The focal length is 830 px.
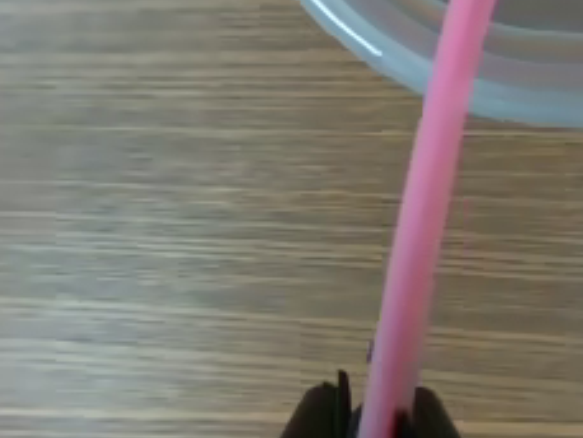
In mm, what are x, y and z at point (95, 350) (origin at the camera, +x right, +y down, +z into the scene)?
(-49, 33, 222)

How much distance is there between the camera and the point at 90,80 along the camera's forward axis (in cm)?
18.7

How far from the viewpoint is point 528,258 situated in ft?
0.598

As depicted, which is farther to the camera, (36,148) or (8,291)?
(8,291)

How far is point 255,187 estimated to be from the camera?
0.621 ft

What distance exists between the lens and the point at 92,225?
0.670ft

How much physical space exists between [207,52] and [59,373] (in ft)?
0.328

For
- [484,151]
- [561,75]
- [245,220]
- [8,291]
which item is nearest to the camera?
[561,75]

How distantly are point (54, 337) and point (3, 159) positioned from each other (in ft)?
0.162

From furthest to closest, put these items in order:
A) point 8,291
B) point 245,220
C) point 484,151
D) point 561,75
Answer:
point 8,291 > point 245,220 > point 484,151 > point 561,75

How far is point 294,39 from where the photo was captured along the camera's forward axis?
17.1 cm

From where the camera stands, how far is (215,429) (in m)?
0.225

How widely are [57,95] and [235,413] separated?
92mm

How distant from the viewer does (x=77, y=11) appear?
180 millimetres

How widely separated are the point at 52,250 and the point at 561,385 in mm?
127

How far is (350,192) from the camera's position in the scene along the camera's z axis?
0.606 feet

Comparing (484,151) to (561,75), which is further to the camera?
(484,151)

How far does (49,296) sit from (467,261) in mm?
105

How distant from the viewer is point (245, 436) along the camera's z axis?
224mm

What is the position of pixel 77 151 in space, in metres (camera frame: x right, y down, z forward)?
(-0.049, -0.016, 0.196)

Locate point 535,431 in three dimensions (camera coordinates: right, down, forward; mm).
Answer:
(60, 52, 203)

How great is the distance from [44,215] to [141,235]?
24 millimetres

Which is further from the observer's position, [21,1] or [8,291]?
[8,291]
